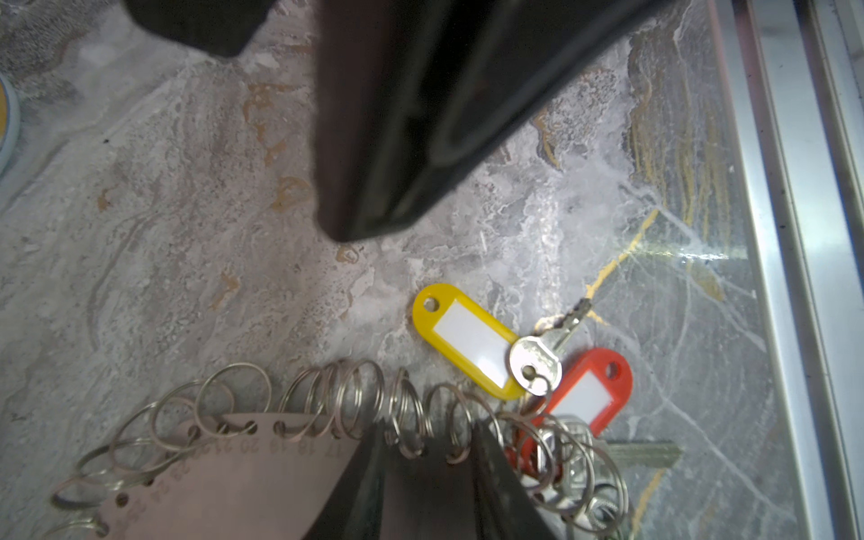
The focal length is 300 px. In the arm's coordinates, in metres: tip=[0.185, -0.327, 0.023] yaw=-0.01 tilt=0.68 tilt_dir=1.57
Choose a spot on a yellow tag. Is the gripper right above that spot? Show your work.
Yellow tag: pixel (468, 336)
Going straight down, the gripper lands at: (426, 427)
Error right in the image ≈ 0.016 m
Error up in the image ≈ 0.029 m
Image right, in the arm's axes = (cos(yaw), sin(yaw)) = (cos(-0.01), sin(-0.01)) = (1.000, -0.010)
Image up, in the arm's axes = (-sin(yaw), cos(yaw)) = (0.010, 1.000)
Move = error right * image right + error up * image up = 0.016 * (1.000, -0.010) + 0.029 * (0.010, 1.000) = (0.016, 0.029) m
Target = tip + move = (0.185, -0.327) + (0.016, 0.029) = (0.201, -0.298) m
Distance to move = sqrt(0.016^2 + 0.029^2) = 0.033 m
Lined up (within 0.02 m)? 0.033 >= 0.02, so no
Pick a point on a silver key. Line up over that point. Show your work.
Silver key: pixel (537, 364)
Going straight down, the gripper lands at: (426, 427)
Error right in the image ≈ 0.041 m
Error up in the image ≈ 0.019 m
Image right, in the arm's axes = (cos(yaw), sin(yaw)) = (cos(-0.01), sin(-0.01)) = (1.000, -0.010)
Image up, in the arm's axes = (-sin(yaw), cos(yaw)) = (0.010, 1.000)
Move = error right * image right + error up * image up = 0.041 * (1.000, -0.010) + 0.019 * (0.010, 1.000) = (0.041, 0.019) m
Target = tip + move = (0.185, -0.327) + (0.041, 0.019) = (0.226, -0.308) m
Distance to move = sqrt(0.041^2 + 0.019^2) = 0.045 m
Lined up before the move (within 0.02 m)? 0.045 >= 0.02, so no
